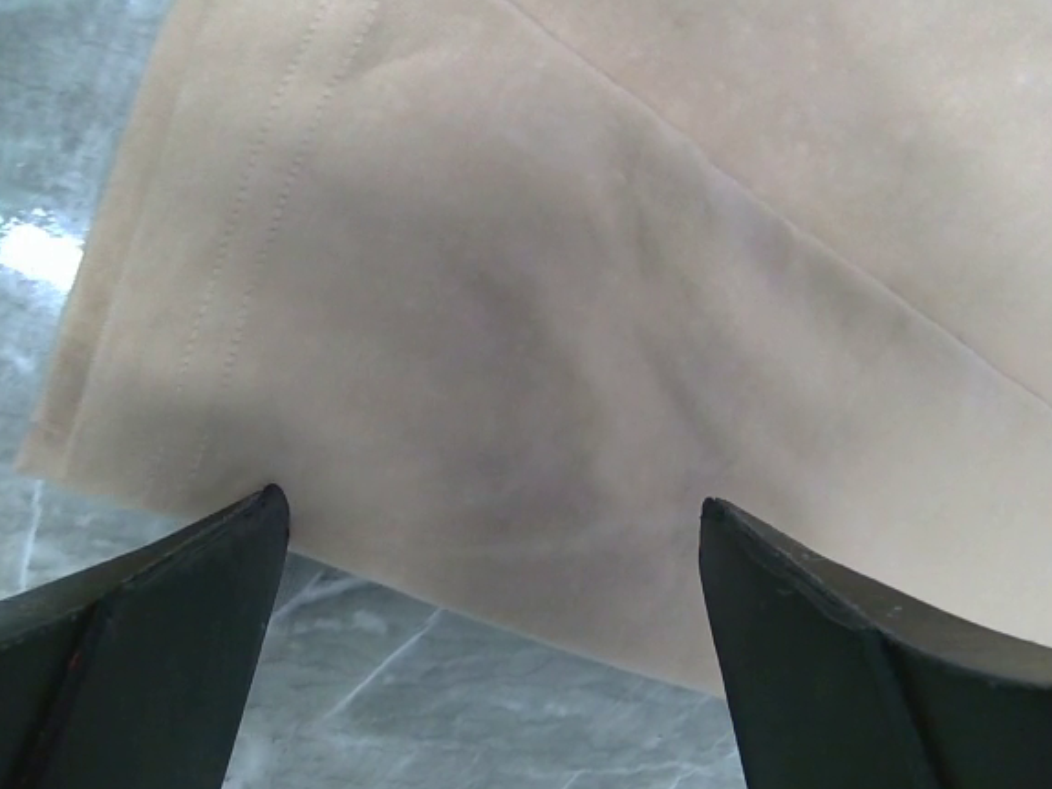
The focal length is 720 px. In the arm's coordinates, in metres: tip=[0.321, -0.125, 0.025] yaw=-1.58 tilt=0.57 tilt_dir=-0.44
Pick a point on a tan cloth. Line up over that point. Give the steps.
Tan cloth: pixel (511, 270)
Going straight down, the gripper lands at: (476, 480)
Gap right in the picture ≈ 0.008 m
Gap up in the picture ≈ 0.047 m
Picture right, in the arm's axes = (cos(yaw), sin(yaw)) = (cos(-1.58), sin(-1.58)) = (-0.009, -1.000)
Picture up, in the arm's axes = (-sin(yaw), cos(yaw)) = (1.000, -0.009)
Move = gap right × picture right + gap up × picture up = 0.008 × (-0.009, -1.000) + 0.047 × (1.000, -0.009) = (0.047, -0.008) m
New position = tip + move = (0.321, -0.125) + (0.047, -0.008) = (0.368, -0.133) m
Length of the move = √(0.047² + (-0.008)²) = 0.048 m
Lined up before moving (within 0.02 m)? 0.048 ≥ 0.02, so no
